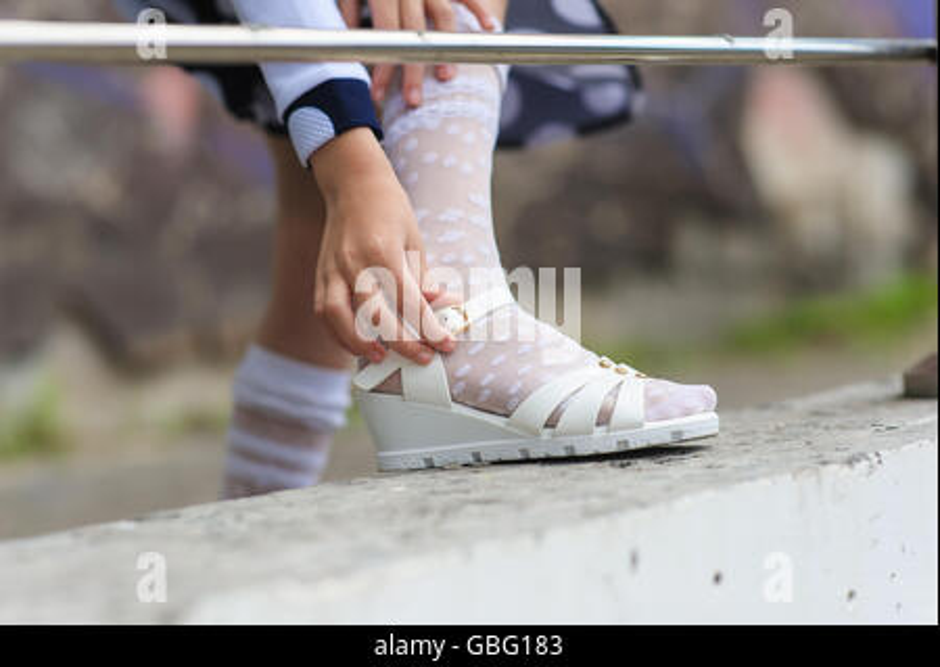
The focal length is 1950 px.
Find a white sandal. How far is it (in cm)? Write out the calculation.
Location: (517, 433)
Endpoints: (358, 400), (717, 421)
Apparent size = √((717 − 358)² + (421 − 400)²) = 360 px
Actual size ≈ 22.0 cm
Distance = focal length × actual size / apparent size = 1950 × 22.0 / 360 = 119.2 cm
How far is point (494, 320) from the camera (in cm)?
120.1
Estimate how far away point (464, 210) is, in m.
1.229
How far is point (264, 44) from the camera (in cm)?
113.2
